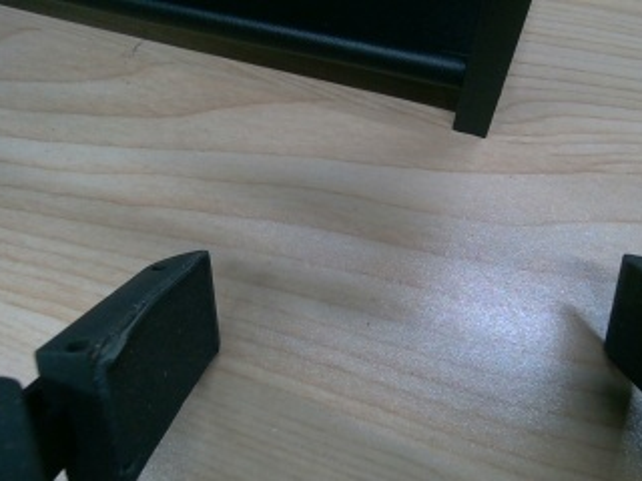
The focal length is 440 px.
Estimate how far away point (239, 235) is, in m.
0.14
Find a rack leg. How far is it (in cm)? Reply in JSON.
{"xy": [486, 69], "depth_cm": 13.2}
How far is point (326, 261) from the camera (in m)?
0.14
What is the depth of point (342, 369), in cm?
12.3
